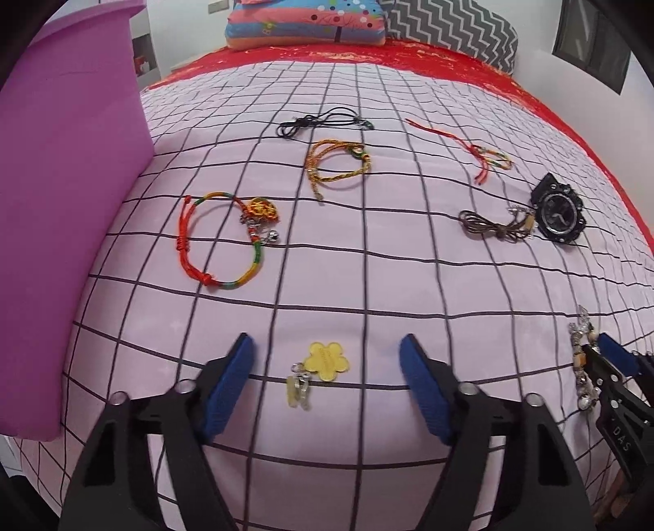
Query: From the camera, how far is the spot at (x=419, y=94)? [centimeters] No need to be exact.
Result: around 33 cm
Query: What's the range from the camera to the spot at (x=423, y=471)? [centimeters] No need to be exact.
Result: around 8 cm
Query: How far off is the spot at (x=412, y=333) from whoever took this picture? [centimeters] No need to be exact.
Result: around 11 cm
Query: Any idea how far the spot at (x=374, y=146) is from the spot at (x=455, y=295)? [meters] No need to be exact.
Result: around 0.15 m
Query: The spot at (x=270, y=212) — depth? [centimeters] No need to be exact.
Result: around 15 cm
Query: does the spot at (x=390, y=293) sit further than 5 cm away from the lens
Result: yes
